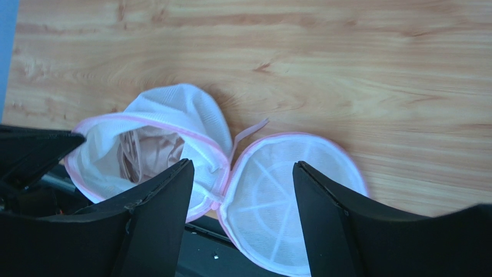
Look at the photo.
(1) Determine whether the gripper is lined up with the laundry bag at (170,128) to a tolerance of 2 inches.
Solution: no
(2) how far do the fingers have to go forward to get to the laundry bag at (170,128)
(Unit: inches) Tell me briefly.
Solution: That'd be 3.4 inches.
